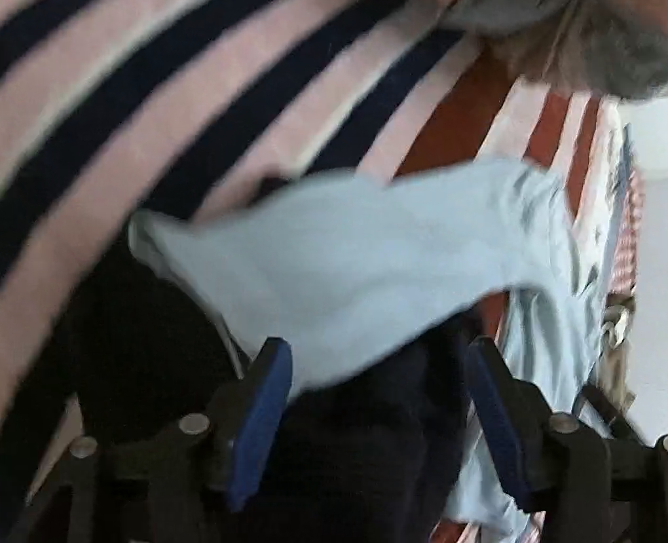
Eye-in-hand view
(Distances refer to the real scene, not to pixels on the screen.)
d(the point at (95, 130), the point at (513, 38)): 435 mm
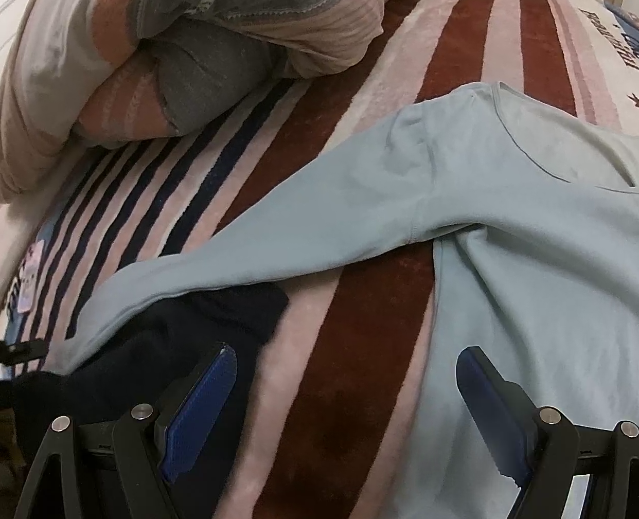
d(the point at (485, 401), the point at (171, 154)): 484 mm
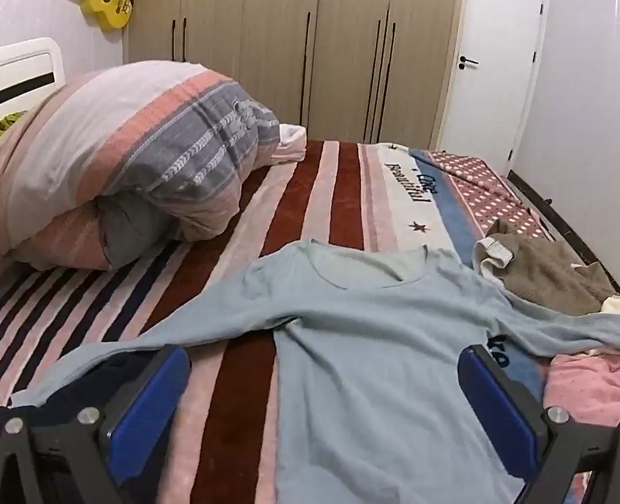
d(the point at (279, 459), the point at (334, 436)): 69 mm
